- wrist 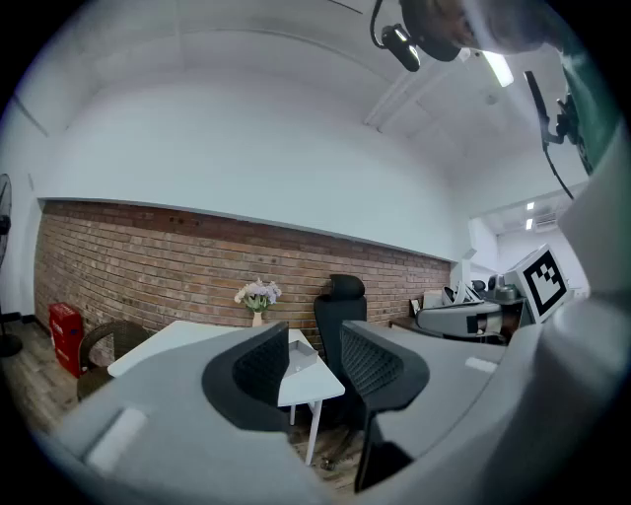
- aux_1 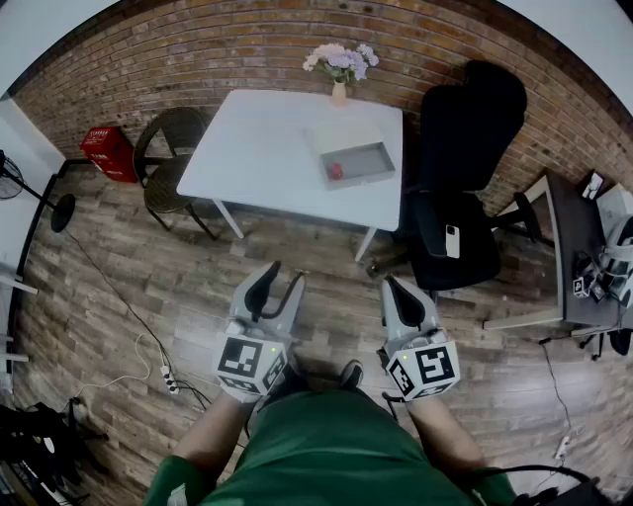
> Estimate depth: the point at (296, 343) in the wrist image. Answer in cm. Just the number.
65
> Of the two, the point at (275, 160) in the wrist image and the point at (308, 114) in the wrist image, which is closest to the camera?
point at (275, 160) in the wrist image
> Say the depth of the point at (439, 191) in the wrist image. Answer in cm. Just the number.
170
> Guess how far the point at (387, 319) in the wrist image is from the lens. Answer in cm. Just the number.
123
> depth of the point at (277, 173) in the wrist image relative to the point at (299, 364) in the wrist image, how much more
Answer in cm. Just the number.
40
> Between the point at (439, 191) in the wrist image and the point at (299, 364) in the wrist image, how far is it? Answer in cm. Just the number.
258
